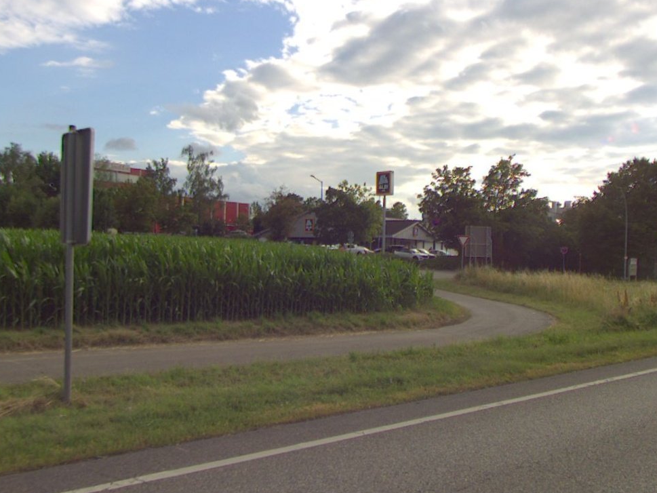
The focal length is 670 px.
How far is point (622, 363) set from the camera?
11.1m

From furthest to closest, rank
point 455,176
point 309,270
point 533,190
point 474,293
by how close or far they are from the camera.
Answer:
point 533,190, point 455,176, point 474,293, point 309,270

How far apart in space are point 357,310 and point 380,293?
5.69 feet

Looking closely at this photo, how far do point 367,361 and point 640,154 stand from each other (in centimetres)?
6265

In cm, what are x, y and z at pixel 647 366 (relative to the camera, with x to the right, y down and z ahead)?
(505, 184, 1078)

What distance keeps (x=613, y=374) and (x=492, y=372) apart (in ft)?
5.84

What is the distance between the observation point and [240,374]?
1041 cm

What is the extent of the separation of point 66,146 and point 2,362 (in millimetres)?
4953

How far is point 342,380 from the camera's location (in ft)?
28.8

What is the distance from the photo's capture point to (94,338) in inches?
512

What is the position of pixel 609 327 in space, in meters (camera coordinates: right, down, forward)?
(8.11, 2.26, 19.67)

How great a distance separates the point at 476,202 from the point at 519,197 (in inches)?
338

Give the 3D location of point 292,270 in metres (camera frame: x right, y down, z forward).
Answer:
(-0.97, 0.61, 17.99)

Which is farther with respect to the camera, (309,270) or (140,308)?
(309,270)

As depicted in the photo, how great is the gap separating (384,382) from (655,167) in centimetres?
6282

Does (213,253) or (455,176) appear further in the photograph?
(455,176)

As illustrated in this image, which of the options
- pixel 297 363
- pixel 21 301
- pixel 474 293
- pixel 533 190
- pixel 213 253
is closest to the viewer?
pixel 297 363

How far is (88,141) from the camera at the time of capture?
7.53m

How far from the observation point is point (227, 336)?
14977mm

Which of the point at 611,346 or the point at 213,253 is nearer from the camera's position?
the point at 611,346

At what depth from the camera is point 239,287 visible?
16.8m

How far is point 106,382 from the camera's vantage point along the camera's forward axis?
9386mm

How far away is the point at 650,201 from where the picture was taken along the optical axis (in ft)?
204
